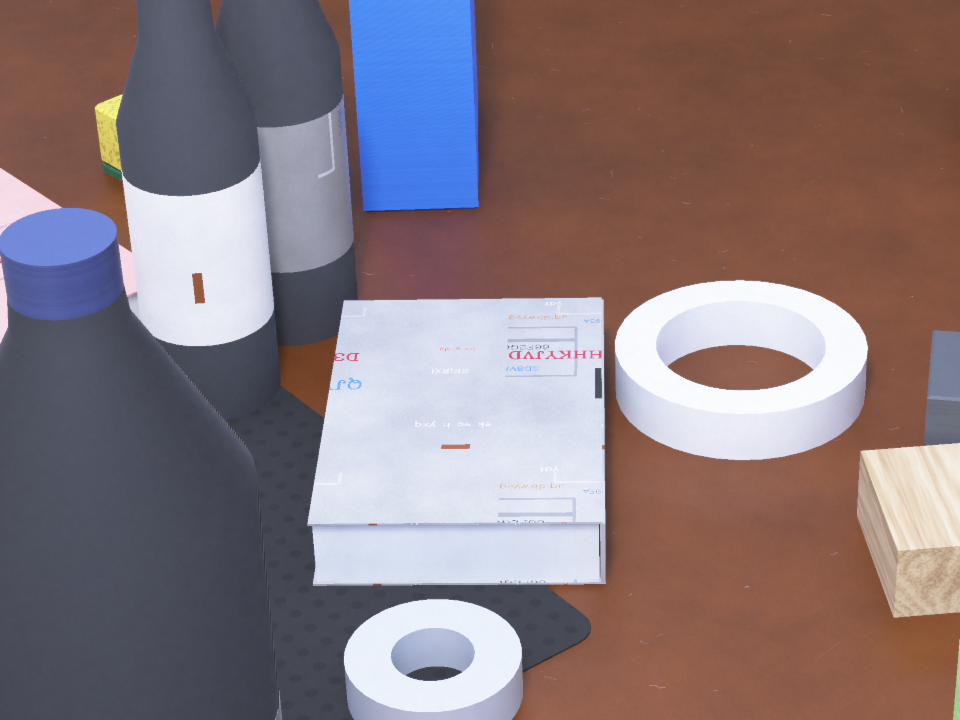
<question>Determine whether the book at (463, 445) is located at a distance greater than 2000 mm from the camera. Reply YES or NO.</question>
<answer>NO</answer>
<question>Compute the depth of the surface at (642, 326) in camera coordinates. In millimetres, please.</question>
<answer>1136 mm</answer>
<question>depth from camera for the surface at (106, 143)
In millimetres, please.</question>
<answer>1318 mm</answer>
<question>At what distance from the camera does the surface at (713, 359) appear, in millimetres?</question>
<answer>1155 mm</answer>
